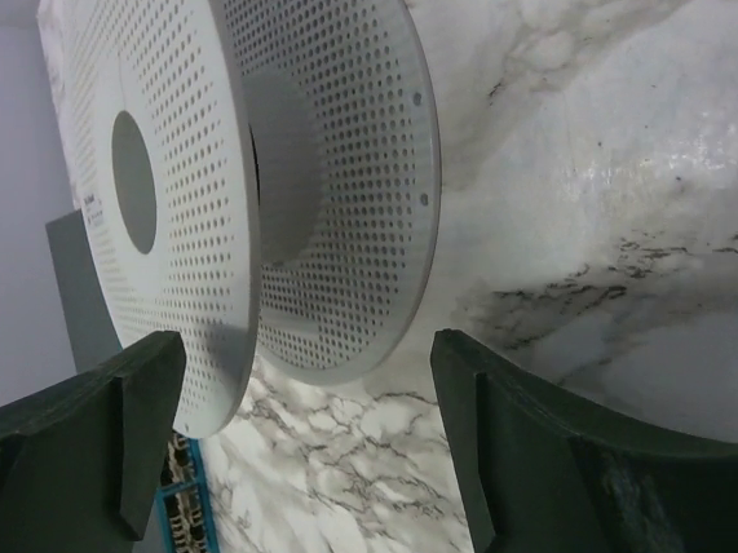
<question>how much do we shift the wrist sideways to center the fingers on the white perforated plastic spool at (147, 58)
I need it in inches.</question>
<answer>Left 1.8 inches.</answer>
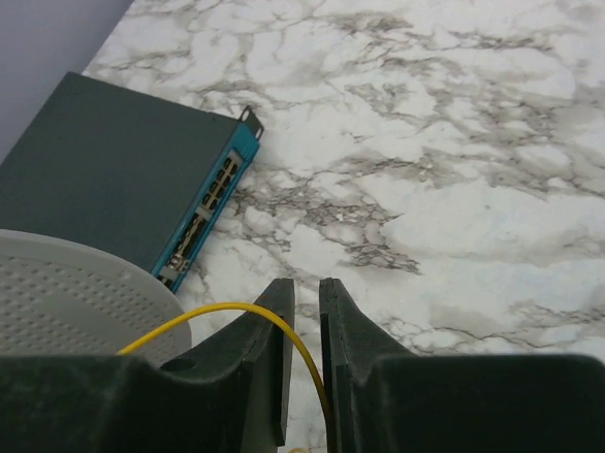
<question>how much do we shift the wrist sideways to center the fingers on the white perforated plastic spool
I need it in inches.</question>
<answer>Left 3.4 inches.</answer>
